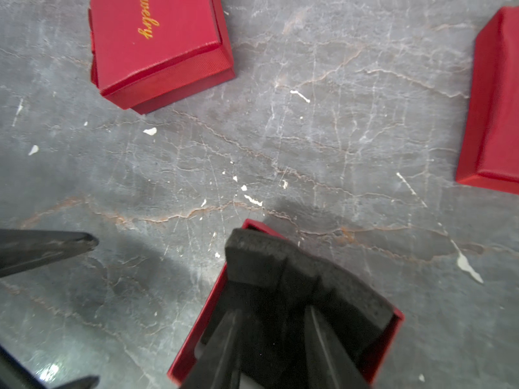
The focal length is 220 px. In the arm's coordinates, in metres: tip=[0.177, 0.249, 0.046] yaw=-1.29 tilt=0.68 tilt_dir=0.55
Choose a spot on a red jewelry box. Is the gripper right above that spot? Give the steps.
Red jewelry box: pixel (161, 50)
Spot straight below the gripper: (287, 295)
Gap right in the picture ~ -0.071 m
Gap up in the picture ~ 0.134 m
Picture right, in the arm's axes = (cos(yaw), sin(yaw)) = (cos(-1.29), sin(-1.29)) = (0.277, -0.961)
Picture up, in the arm's axes = (-sin(yaw), cos(yaw)) = (0.961, 0.277)
Move = gap right * picture right + gap up * picture up = -0.071 * (0.277, -0.961) + 0.134 * (0.961, 0.277) = (0.109, 0.105) m
New position = tip + move = (0.177, 0.249) + (0.109, 0.105) = (0.286, 0.354) m
Length of the move = sqrt(0.109**2 + 0.105**2) = 0.151 m
Lined up (within 0.02 m)? 0.151 >= 0.02, so no
